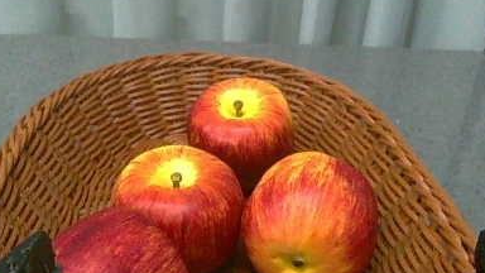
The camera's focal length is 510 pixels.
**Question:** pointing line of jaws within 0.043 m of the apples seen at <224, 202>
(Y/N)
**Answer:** N

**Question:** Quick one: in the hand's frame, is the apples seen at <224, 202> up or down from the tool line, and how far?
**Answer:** down 0.086 m

